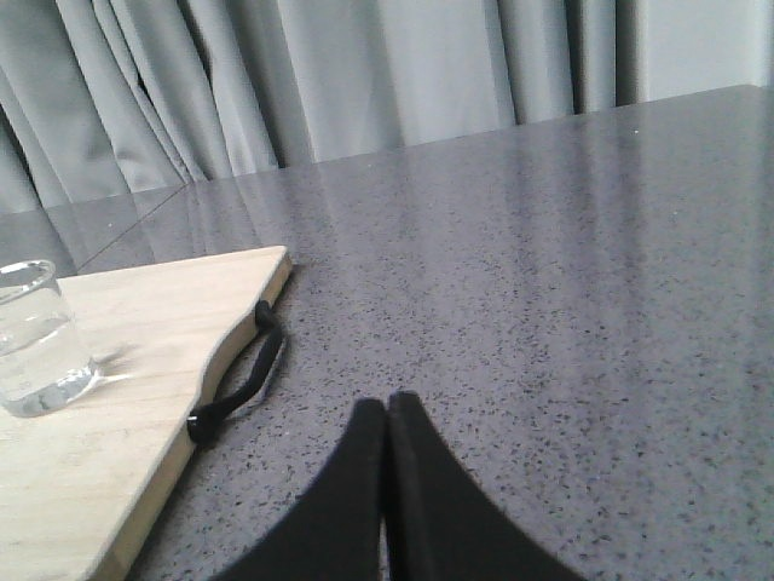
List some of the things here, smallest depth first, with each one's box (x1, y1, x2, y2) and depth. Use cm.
wooden cutting board: [0, 247, 291, 581]; 22.5 cm
clear glass cup: [0, 260, 99, 416]; 27.5 cm
white curtain: [0, 0, 658, 213]; 72.8 cm

